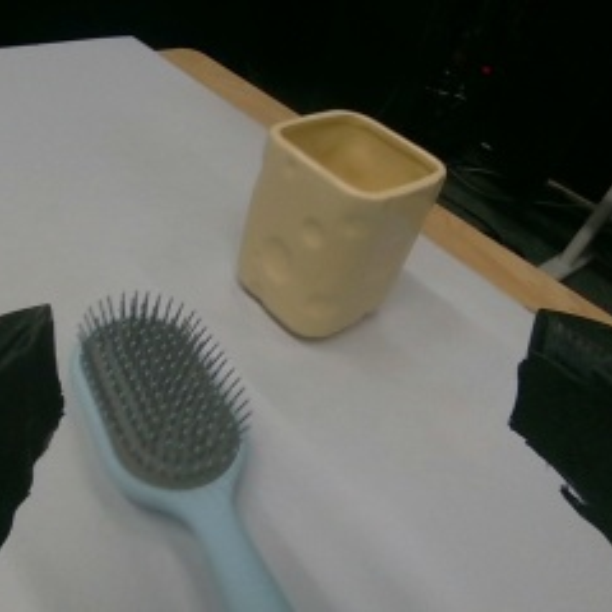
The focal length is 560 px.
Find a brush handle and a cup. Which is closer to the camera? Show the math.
Brush handle: at (248, 587), depth ≈ 22.3 cm
Cup: at (337, 189), depth ≈ 27.6 cm
Depths: 22.3 < 27.6
Closer to the camera: brush handle
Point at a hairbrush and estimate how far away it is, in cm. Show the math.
Position in the image: (161, 404)
Edge pixels: (110, 475), (246, 441)
Apparent span = √((246 - 110)² + (475 - 441)²) = 140 px
Physical span ≈ 6.5 cm
Distance = focal length × physical span / apparent span = 560 × 6.5 / 140 = 26.0 cm
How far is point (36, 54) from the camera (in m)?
0.582
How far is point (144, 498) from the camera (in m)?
0.243
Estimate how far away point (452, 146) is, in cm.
191.4
